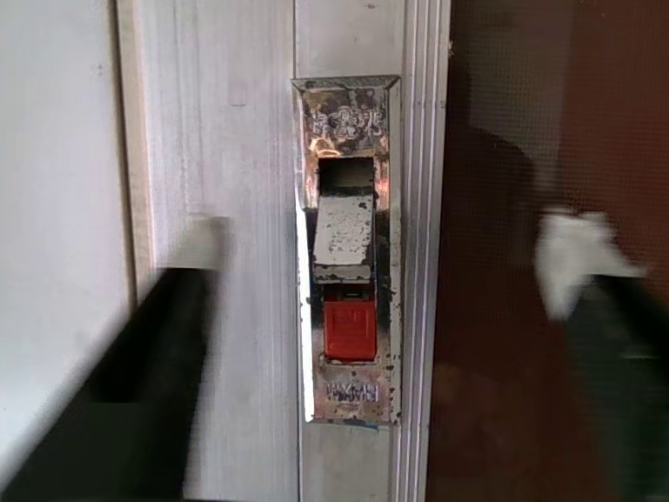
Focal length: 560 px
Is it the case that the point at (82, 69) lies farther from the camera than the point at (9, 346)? no
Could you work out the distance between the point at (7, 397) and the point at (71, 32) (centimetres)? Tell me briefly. The real-world distance between the point at (7, 397) and the point at (71, 32) is approximately 26.0 cm.
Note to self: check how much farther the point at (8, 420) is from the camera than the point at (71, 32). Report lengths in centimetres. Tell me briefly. The depth of the point at (8, 420) exceeds that of the point at (71, 32) by 7.2 cm.
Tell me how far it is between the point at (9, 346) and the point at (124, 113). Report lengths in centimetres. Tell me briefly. The 3D distance between the point at (9, 346) and the point at (124, 113) comes to 18.7 cm.
